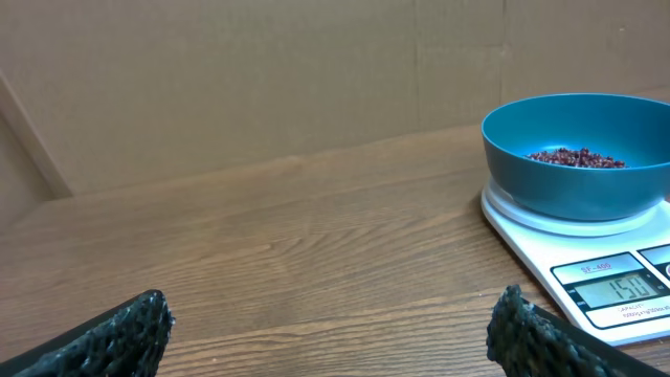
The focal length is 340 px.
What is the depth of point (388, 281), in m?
0.319
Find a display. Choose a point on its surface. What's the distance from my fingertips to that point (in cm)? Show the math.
Where the fingertips would meet: at (333, 309), depth ≈ 9.5 cm
Display: at (626, 288), depth ≈ 25.2 cm
Forward = object depth − fingertip depth = 25.2 − 9.5 = 15.7 cm
Right of the fingertips ≈ 21.8 cm
Down from the fingertips ≈ 4.0 cm
Distance = √(forward² + right² + down²) = √(15.7² + 21.8² + 4.0²) = 27.2 cm
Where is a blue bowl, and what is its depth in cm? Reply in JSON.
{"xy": [618, 125], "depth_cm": 34.4}
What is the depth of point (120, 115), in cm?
56.4
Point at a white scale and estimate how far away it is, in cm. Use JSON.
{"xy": [599, 262], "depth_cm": 27.1}
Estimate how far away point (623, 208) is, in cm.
26.8
